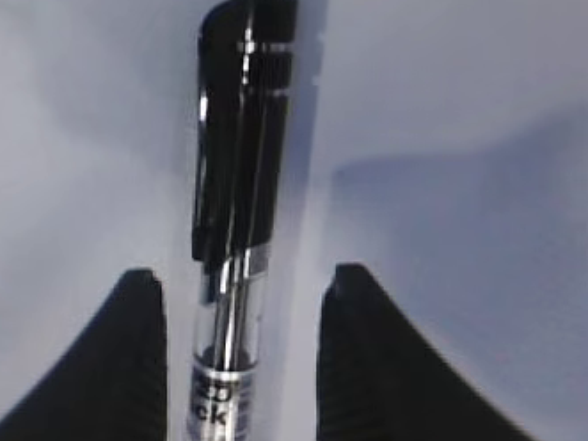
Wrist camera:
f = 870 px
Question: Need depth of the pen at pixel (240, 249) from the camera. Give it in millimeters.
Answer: about 147mm

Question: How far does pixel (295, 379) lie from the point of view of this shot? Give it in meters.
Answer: about 0.167m

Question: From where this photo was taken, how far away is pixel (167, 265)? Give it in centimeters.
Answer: about 16.3cm

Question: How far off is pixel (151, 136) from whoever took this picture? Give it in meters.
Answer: about 0.154m

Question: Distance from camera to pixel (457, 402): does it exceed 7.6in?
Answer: no

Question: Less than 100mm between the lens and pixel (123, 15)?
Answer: no

